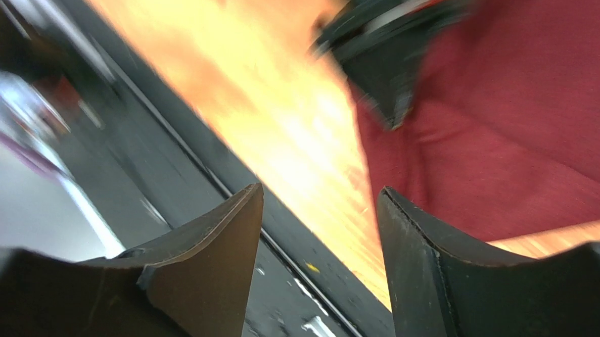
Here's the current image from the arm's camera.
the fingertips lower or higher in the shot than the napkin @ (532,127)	lower
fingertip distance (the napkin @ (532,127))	20.3 cm
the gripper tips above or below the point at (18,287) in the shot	above
